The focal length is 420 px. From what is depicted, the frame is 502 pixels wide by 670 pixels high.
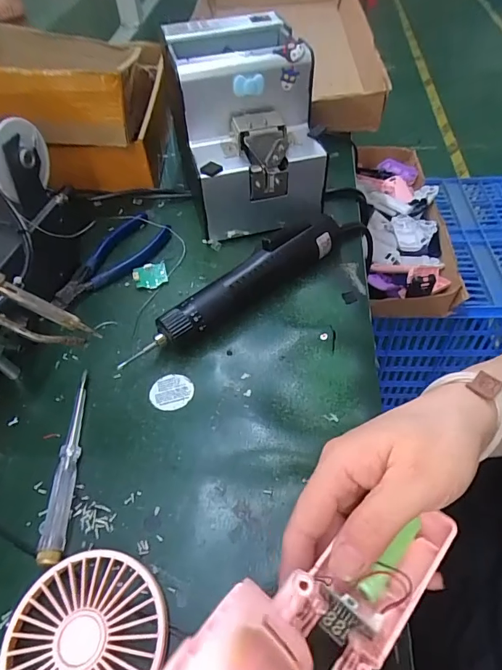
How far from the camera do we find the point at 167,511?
283mm

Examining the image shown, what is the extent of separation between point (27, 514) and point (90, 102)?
358 mm

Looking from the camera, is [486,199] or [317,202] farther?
[486,199]

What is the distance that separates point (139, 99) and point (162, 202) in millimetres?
189

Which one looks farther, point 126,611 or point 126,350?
point 126,350

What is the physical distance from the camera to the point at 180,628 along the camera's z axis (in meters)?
0.243

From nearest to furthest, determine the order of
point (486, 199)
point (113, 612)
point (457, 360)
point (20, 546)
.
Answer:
point (113, 612), point (20, 546), point (457, 360), point (486, 199)

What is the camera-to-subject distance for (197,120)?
393mm

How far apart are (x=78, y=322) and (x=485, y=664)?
30.4 centimetres

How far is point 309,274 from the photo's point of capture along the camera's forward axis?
406 millimetres

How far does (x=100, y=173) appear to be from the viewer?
0.456m

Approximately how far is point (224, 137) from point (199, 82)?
0.052m

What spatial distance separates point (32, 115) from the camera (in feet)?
1.300

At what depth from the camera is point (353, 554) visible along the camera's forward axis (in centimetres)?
20.7

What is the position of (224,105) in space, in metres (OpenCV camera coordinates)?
(-0.025, -0.211, 0.392)

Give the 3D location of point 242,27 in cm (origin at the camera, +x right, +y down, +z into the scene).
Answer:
(-0.8, -30.2, 41.7)

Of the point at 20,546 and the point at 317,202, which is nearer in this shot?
the point at 20,546

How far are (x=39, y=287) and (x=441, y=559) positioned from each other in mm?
367

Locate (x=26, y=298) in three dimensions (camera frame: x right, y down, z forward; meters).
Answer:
(-0.125, -0.020, 0.237)

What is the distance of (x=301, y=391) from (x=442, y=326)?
616mm

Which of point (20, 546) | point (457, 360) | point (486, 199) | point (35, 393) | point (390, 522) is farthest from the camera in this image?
point (486, 199)

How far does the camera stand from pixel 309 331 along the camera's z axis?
365 mm

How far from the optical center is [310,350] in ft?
1.175
